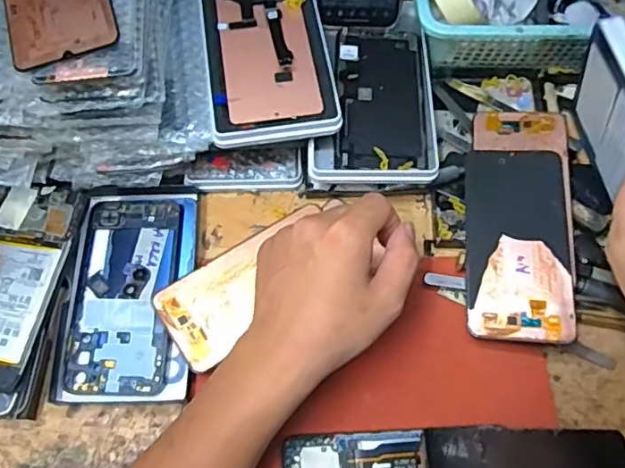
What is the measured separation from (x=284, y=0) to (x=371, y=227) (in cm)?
23.8

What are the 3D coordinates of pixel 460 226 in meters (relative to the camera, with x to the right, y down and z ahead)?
(0.114, -0.006, 0.460)

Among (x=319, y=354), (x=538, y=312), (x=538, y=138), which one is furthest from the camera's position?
(x=538, y=138)

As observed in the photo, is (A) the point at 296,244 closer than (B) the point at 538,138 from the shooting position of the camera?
Yes

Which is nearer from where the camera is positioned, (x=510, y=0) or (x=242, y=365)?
(x=242, y=365)

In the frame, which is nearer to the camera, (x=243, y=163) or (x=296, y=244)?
(x=296, y=244)

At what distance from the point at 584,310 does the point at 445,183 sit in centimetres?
14.0

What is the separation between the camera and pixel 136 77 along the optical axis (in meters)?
0.369

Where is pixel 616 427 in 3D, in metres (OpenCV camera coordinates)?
(0.203, 0.131, 0.405)

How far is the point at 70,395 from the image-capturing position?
1.300 feet

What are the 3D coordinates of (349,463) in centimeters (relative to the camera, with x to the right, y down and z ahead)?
(2.3, 15.1, 37.9)

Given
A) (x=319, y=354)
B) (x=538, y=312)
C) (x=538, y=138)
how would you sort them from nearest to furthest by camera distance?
(x=319, y=354), (x=538, y=312), (x=538, y=138)

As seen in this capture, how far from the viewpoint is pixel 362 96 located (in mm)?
478

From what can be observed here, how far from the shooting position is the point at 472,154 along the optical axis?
1.547 feet

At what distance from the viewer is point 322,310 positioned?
1.113 ft

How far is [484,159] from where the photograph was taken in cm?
46.9

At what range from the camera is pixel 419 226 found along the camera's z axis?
0.470 metres

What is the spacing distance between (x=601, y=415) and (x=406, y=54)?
316 millimetres

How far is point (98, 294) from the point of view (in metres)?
0.434

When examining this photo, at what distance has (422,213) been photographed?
1.553 feet

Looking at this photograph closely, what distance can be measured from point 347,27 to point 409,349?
282 mm

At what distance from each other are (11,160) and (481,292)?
0.366m

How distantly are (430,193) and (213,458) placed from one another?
27.3 cm
